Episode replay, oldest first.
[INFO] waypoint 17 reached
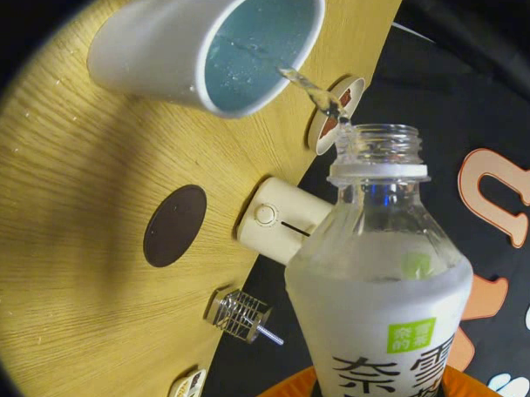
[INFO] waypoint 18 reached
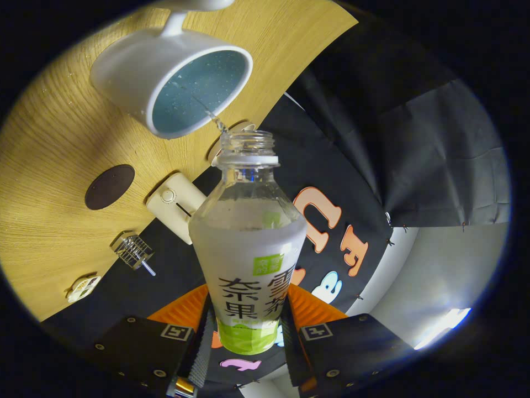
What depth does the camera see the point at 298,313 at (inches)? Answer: approx. 3.3 in
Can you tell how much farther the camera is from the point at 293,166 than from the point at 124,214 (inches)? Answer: approx. 21.9 in
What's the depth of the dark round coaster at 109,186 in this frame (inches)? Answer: approx. 7.3 in
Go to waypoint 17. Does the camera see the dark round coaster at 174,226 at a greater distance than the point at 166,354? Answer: nope
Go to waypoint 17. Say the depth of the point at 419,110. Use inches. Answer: approx. 28.7 in
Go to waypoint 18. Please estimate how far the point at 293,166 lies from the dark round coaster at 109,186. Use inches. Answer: approx. 30.7 in
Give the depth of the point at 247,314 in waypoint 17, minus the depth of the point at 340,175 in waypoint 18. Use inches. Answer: -20.8 in
